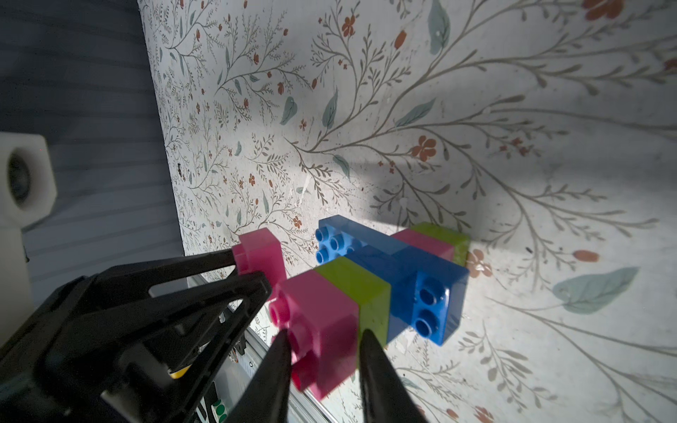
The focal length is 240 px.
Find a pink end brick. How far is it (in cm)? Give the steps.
Position in the image: (311, 309)
Edges: (290, 343), (358, 320)
Span in the image = √((358 - 290)² + (343 - 320)²) = 72 px
Physical span ≈ 2.6 cm
Depth = focal length × physical span / span in the image = 240 × 2.6 / 72 = 8.7 cm
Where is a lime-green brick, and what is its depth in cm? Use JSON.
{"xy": [360, 284], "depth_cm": 10.1}
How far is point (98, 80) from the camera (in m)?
0.544
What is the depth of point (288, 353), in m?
0.086
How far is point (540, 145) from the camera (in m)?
0.119
